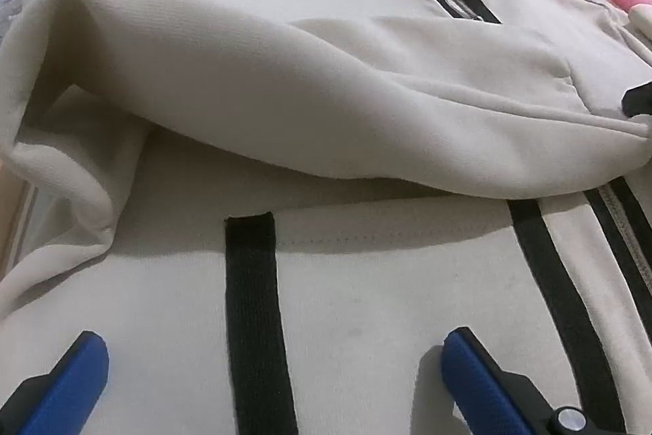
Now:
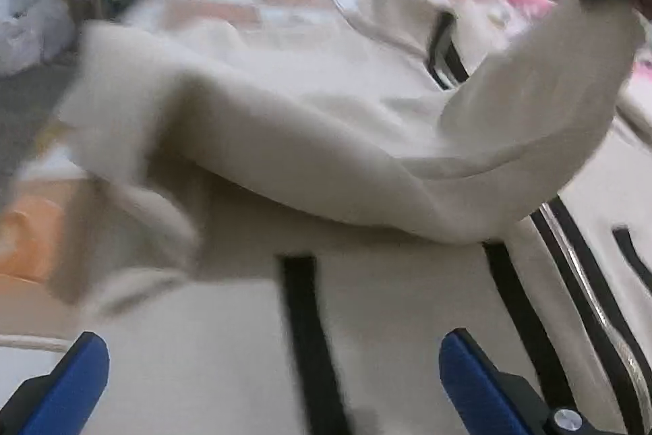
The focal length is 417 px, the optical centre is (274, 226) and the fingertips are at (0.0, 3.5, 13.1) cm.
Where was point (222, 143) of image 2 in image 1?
[129, 72]
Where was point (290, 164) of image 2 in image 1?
[223, 96]
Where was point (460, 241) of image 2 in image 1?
[477, 191]
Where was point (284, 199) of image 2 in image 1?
[230, 145]
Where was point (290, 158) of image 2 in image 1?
[221, 87]
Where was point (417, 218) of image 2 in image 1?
[418, 157]
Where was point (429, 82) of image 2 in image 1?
[434, 6]
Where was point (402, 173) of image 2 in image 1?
[392, 98]
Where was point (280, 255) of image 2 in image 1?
[229, 220]
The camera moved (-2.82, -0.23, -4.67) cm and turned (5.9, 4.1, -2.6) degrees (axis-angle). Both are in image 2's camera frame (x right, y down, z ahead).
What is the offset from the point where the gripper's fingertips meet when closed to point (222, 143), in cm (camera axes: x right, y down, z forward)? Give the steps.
In image 1: (129, 72)
Lens distortion: noticeable, but triangulation still works here
Without the rotation = (129, 72) rotated by (-5.9, -4.1, 2.6) degrees = (106, 109)
Parallax in x = 106 - 222 = -116 px
Pixels from centre = 106 - 274 = -168 px
Depth = (focal length × move right - pixels from centre × move ahead) / parallax = (417 × (-2.82) - (-168) × (-4.67)) / (-116) = (-1175.94 - 784.56) / (-116) = -1960.5 / (-116) = 16.9 cm
Right of the camera = (x - centre x) × depth / focal length = (222 - 274) × 16.9 / 417 = -2.1 cm
Down from the camera = (y - centre y) × depth / focal length = (143 - 226) × 16.9 / 417 = -3.4 cm
Offset = (right, down, depth) - fingertips = (-2.1, -3.4, 16.9) - (0.0, 3.5, 13.1) = (-2.1, -6.9, 3.8) cm
Between the fingers? no
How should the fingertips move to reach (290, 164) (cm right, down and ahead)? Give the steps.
In image 1: (223, 96)
Lens distortion: small
Without the rotation = (223, 96) rotated by (-5.9, -4.1, 2.6) degrees = (199, 138)
Parallax in x = 199 - 290 = -91 px
Pixels from centre = 199 - 274 = -75 px
Depth = (focal length × move right - pixels from centre × move ahead) / parallax = (417 × (-2.82) - (-75) × (-4.67)) / (-91) = (-1175.94 - 350.25) / (-91) = -1526.19 / (-91) = 16.8 cm
Right of the camera = (x - centre x) × depth / focal length = (290 - 274) × 16.8 / 417 = 0.6 cm
Down from the camera = (y - centre y) × depth / focal length = (164 - 226) × 16.8 / 417 = -2.5 cm
Offset = (right, down, depth) - fingertips = (0.6, -2.5, 16.8) - (0.0, 3.5, 13.1) = (0.6, -6.0, 3.7) cm
Between the fingers? no
